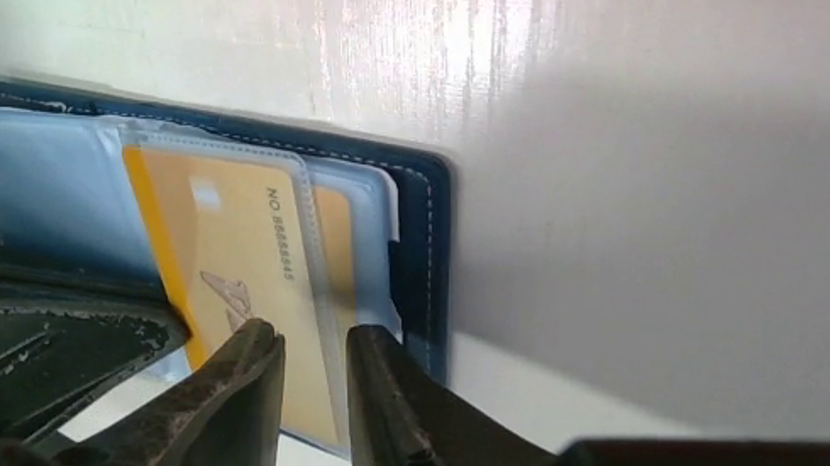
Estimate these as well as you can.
A hand reaching in from which edge of the photo is more likely to knock the thin tan credit card seen at [221, 217], right or left?
Left.
If the camera wanted to lean toward the thin tan credit card seen at [221, 217], which way would it lean, left or right?
Left.
